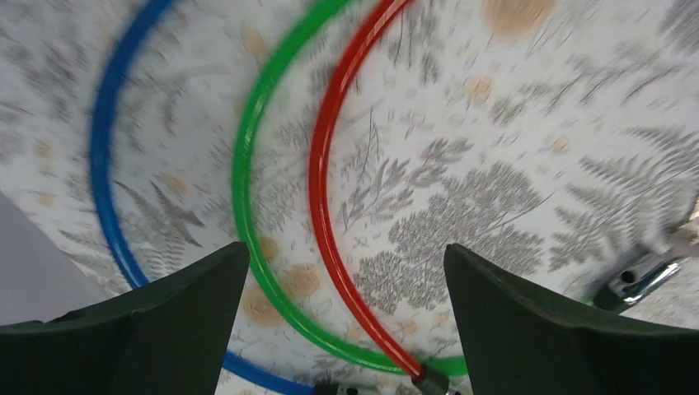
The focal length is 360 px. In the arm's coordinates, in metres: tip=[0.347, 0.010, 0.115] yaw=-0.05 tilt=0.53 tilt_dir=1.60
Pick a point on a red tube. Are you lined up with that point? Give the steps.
Red tube: pixel (328, 114)
Where the gripper would land: (354, 178)
Error right in the image ~ -0.016 m
Error up in the image ~ 0.043 m
Image right, in the arm's axes = (cos(yaw), sin(yaw)) = (cos(-0.05), sin(-0.05)) = (0.999, -0.050)
Image up, in the arm's axes = (-sin(yaw), cos(yaw)) = (0.050, 0.999)
Move = error right * image right + error up * image up = -0.016 * (0.999, -0.050) + 0.043 * (0.050, 0.999) = (-0.014, 0.044) m
Target = tip + move = (0.347, 0.010) + (-0.014, 0.044) = (0.333, 0.054) m
Length of the move = sqrt((-0.014)**2 + 0.044**2) = 0.046 m
Lined up (within 0.02 m)? 0.046 >= 0.02, so no
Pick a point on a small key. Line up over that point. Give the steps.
Small key: pixel (651, 269)
Where the gripper would land: (354, 178)
Error right in the image ~ 0.211 m
Error up in the image ~ -0.061 m
Image right, in the arm's axes = (cos(yaw), sin(yaw)) = (cos(-0.05), sin(-0.05)) = (0.999, -0.050)
Image up, in the arm's axes = (-sin(yaw), cos(yaw)) = (0.050, 0.999)
Move = error right * image right + error up * image up = 0.211 * (0.999, -0.050) + (-0.061) * (0.050, 0.999) = (0.208, -0.071) m
Target = tip + move = (0.347, 0.010) + (0.208, -0.071) = (0.555, -0.061) m
Length of the move = sqrt(0.208**2 + (-0.071)**2) = 0.220 m
Lined up already (within 0.02 m)? 0.220 >= 0.02, so no
